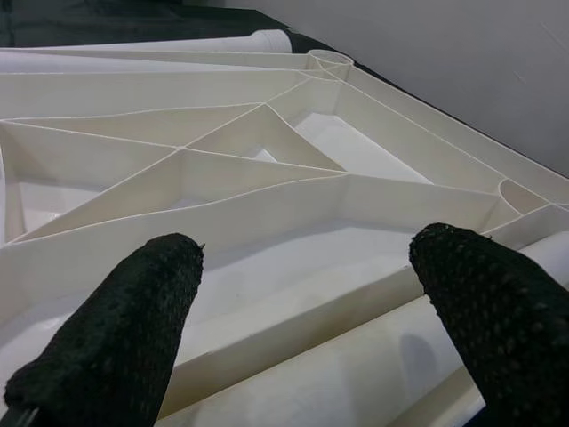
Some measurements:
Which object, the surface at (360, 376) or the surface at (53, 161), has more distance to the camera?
the surface at (53, 161)

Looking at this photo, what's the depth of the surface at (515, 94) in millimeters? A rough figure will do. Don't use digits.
four hundred twenty millimetres

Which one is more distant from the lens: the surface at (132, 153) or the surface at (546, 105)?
the surface at (546, 105)

